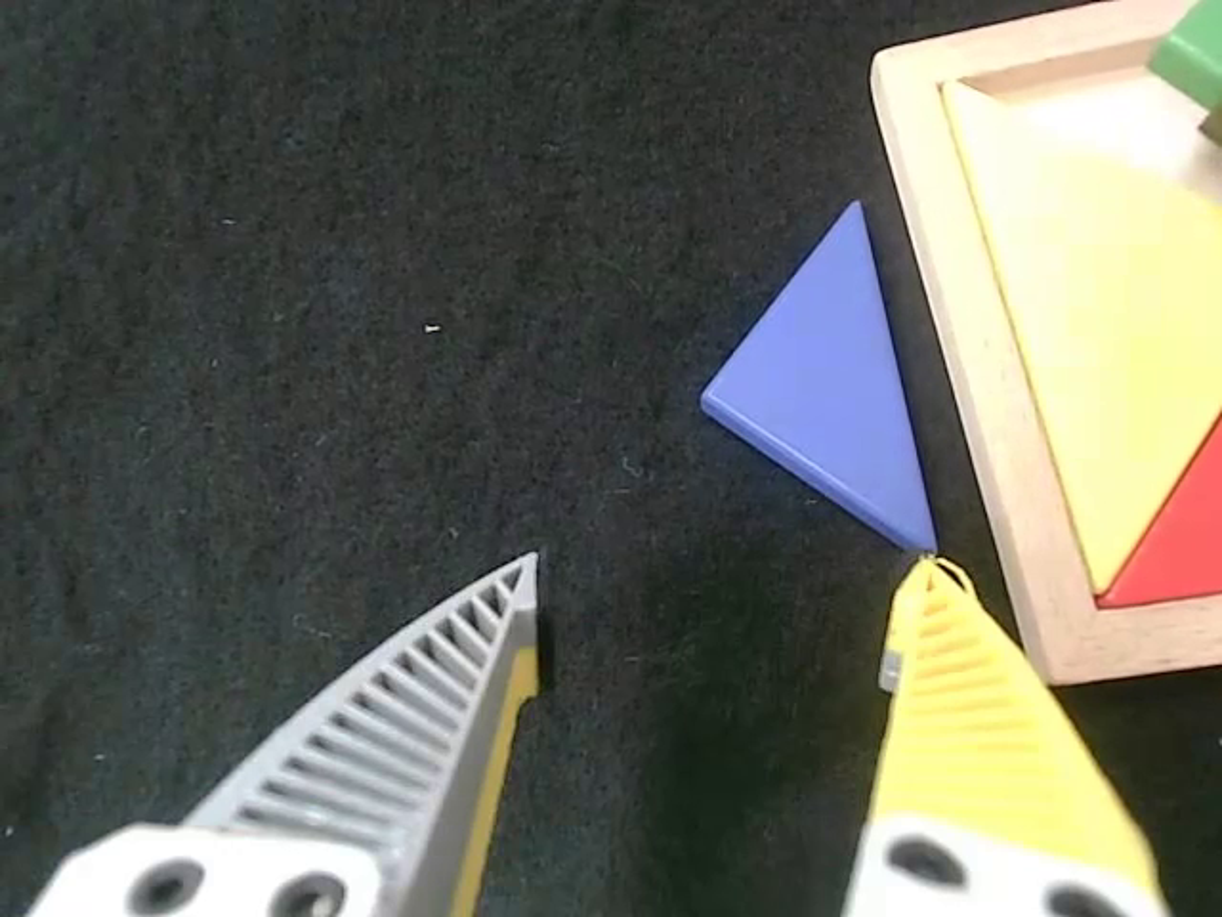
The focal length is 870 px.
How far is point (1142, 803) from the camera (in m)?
0.130
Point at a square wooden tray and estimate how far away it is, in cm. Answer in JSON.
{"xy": [955, 287], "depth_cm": 15.1}
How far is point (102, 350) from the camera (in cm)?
18.1
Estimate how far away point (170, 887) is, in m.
0.073
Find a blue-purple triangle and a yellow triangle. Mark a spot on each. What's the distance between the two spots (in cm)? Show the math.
Blue-purple triangle: pixel (821, 383), depth ≈ 15.1 cm
Yellow triangle: pixel (1108, 287), depth ≈ 14.8 cm
Gap in the image plane ≈ 5.0 cm
Depth gap = 15.1 - 14.8 = 0.3 cm
Straight-line distance = √(gap in the image plane² + depth gap²) = √(5.0² + 0.3²) = 5.0 cm
